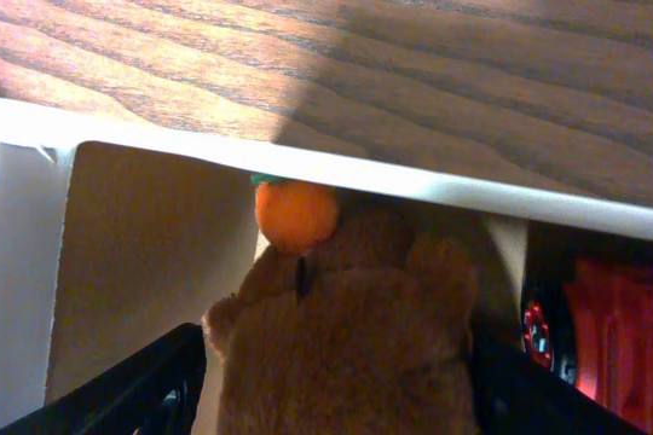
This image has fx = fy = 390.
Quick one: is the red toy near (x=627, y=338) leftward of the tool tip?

Nope

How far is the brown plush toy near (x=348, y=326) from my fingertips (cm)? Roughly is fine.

2

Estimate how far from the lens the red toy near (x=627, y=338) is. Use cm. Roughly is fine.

9

